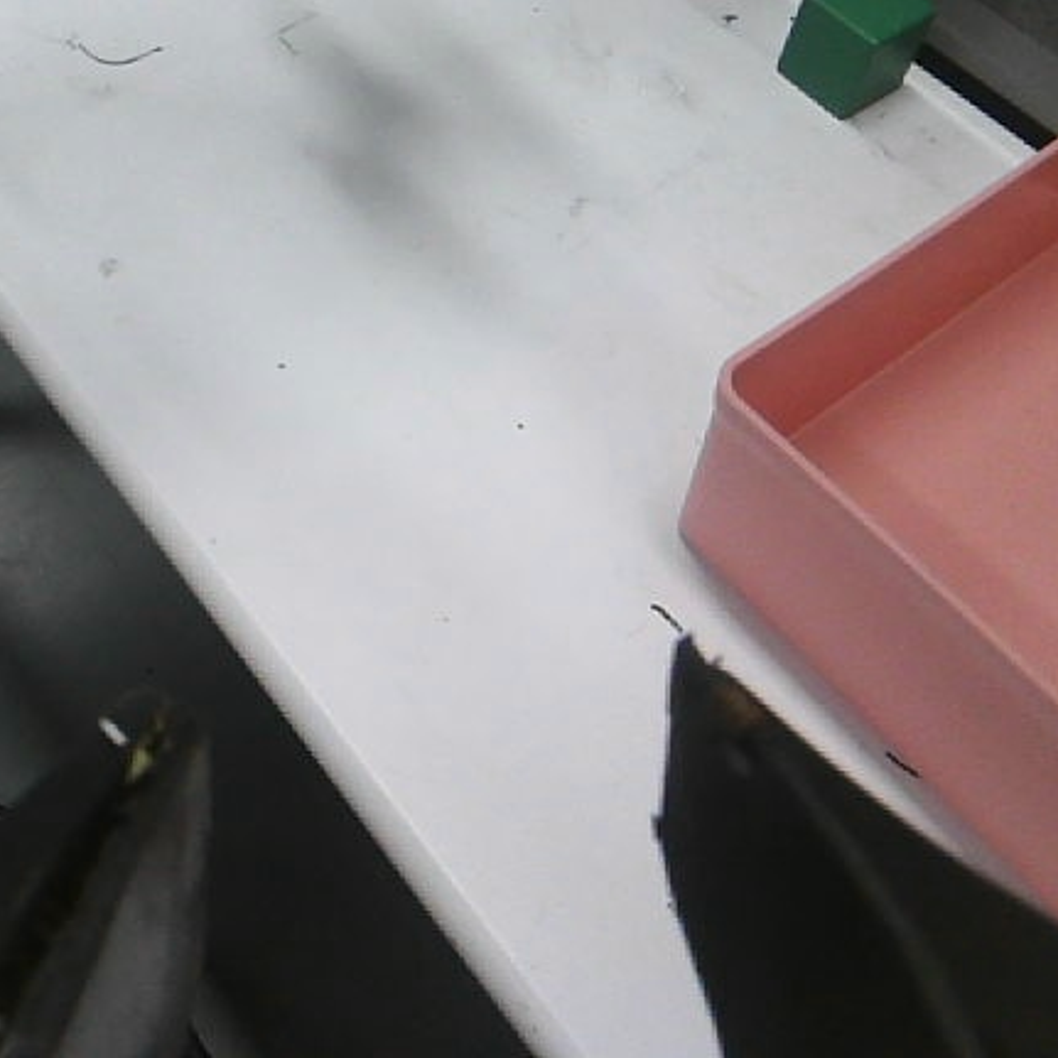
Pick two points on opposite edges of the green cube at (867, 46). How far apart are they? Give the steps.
Actual size ≈ 6.1 cm
Endpoints: (798, 12), (906, 65)
Size in the image = √((906 - 798)² + (65 - 12)²) = 120 px
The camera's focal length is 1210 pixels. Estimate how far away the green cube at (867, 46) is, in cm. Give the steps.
Depth = focal length · actual size / size in the image = 1210 · 6.1 / 120 = 61.5 cm
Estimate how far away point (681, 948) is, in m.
0.40
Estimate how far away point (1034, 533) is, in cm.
49.1
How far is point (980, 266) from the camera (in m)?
0.52
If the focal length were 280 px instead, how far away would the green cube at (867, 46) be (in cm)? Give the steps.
Depth = focal length · actual size / size in the image = 280 · 6.1 / 120 = 14.2 cm
